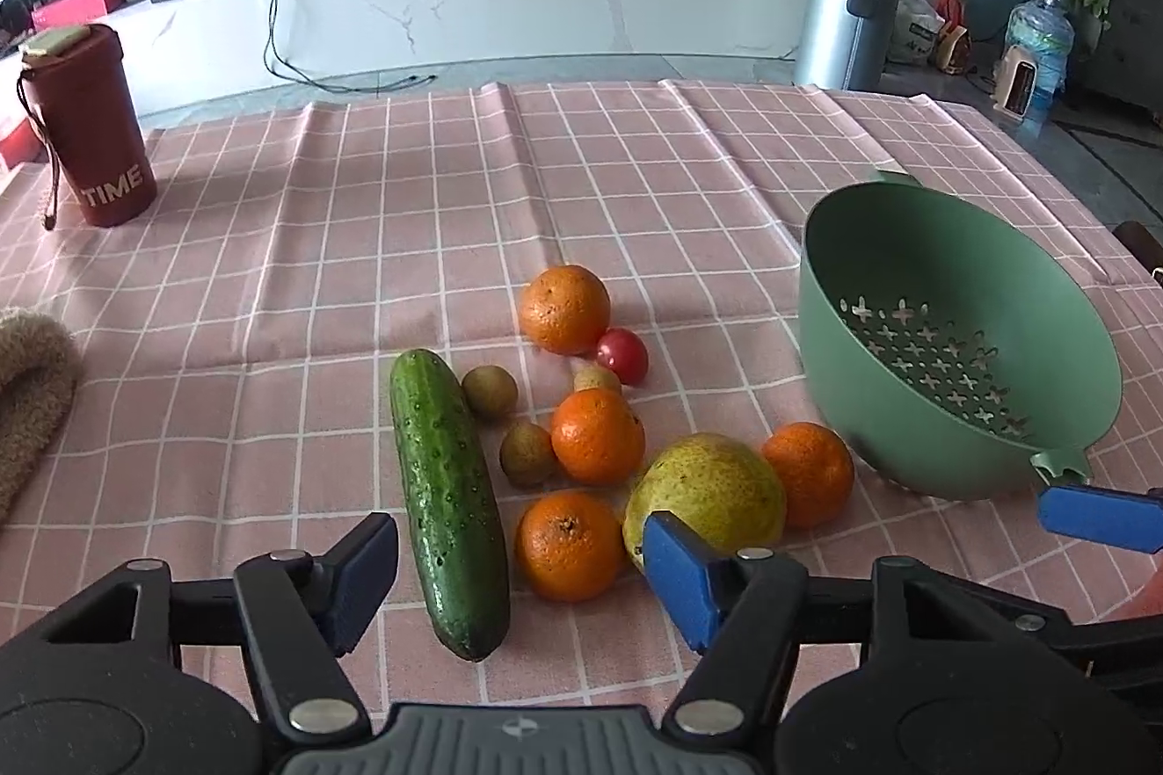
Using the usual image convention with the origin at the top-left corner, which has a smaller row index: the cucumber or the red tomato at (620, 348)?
The red tomato.
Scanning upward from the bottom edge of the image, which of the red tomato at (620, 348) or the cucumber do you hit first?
The cucumber.
